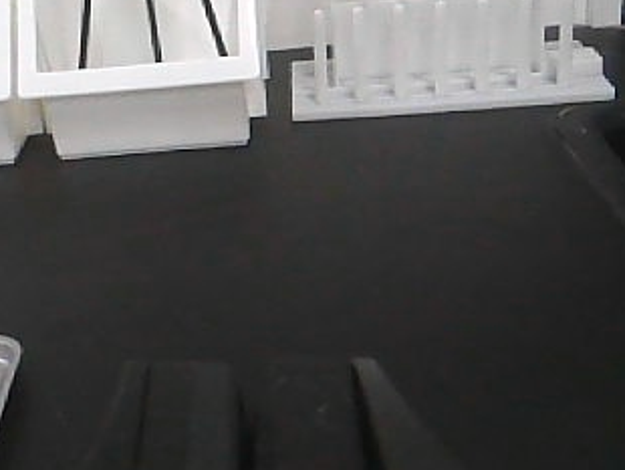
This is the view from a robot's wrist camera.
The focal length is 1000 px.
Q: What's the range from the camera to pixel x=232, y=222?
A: 57.2cm
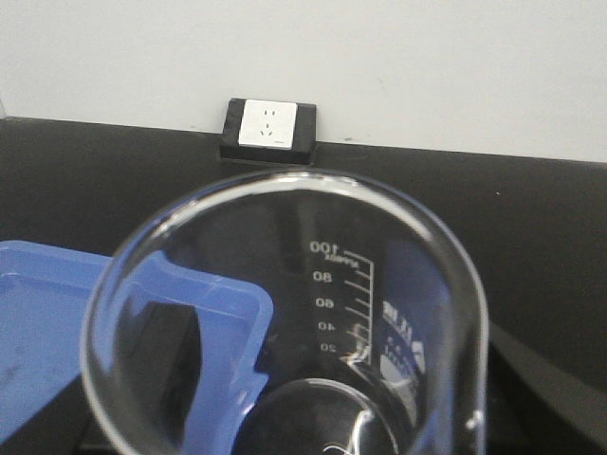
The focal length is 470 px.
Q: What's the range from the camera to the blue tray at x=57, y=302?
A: 49.3cm
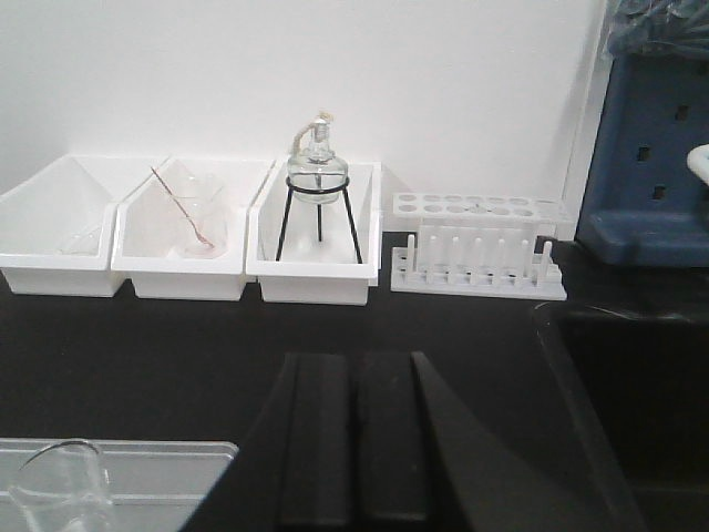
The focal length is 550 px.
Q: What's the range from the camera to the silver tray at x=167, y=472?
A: 45.8cm
